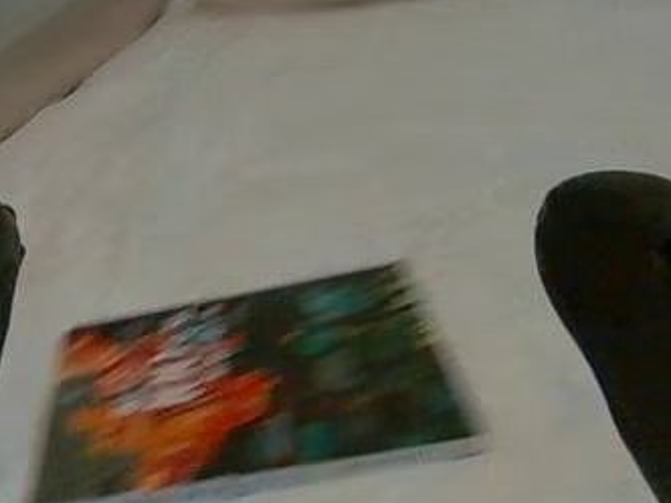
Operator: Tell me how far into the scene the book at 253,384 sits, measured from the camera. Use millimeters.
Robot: 416 mm.
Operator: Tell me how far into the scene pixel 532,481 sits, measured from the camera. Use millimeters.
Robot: 360 mm.
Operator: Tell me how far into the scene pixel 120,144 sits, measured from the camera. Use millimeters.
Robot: 754 mm.
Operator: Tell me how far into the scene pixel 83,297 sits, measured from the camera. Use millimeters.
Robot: 517 mm.
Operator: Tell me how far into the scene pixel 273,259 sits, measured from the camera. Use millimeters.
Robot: 534 mm.
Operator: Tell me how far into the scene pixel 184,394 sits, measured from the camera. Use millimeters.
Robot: 415 mm.
